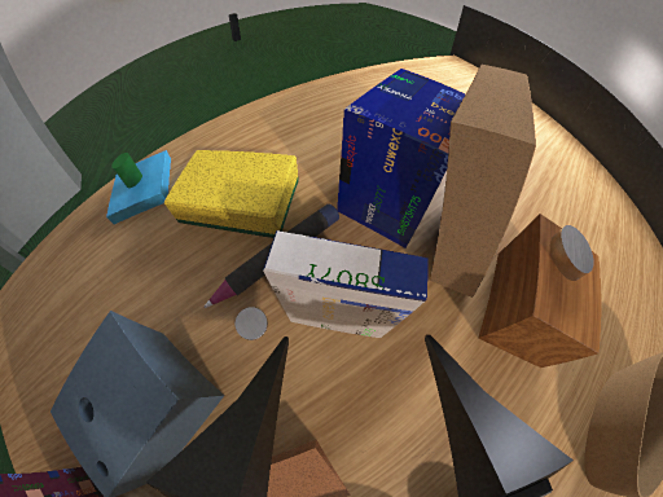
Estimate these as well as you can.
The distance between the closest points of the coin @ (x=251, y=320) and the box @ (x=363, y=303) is 1.7 centimeters.
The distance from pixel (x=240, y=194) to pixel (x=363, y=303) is 13.6 centimeters.
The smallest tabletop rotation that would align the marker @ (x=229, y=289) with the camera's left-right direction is 42°.
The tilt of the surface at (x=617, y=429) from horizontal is 86°.
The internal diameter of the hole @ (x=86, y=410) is 1.6 centimeters.
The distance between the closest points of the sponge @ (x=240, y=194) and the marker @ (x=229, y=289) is 0.5 centimeters.
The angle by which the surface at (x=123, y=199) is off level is 1°.
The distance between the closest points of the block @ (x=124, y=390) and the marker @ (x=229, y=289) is 4.1 centimeters.
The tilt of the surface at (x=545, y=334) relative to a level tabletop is 90°.
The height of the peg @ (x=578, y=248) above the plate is 1.3 centimeters.
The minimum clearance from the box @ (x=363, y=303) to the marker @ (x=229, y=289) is 2.8 centimeters.
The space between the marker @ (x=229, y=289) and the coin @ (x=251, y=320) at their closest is 1.1 centimeters.
